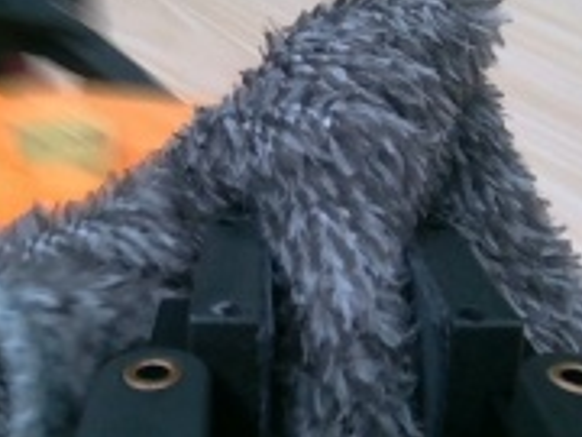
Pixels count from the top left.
Query: Range to the spot at [557, 43], in centimetres? Roughly is fine. Tell me briefly.
Result: Looks like 31 centimetres.
Query: Tell me the distance between the spot at [557, 43] and the spot at [114, 302]. I need it in centimetres. Roughly is fine. Tell me briefly.
Result: Around 28 centimetres, point to point.
Query: Depth of the spot at [460, 33] from the viewer, in centimetres? Roughly is fine. Tell me briefly.
Result: Depth: 10 centimetres.
Query: Range to the spot at [376, 280], in centimetres? Roughly is fine. Tell me briefly.
Result: 8 centimetres from the camera.
Query: Camera-to-spot at [114, 302] range, in centimetres? Roughly is fine. Tell me briefly.
Result: 9 centimetres, roughly.
Query: distance camera the spot at [331, 224]
I need it in centimetres. Roughly is fine. Tell me briefly.
Result: Roughly 9 centimetres.
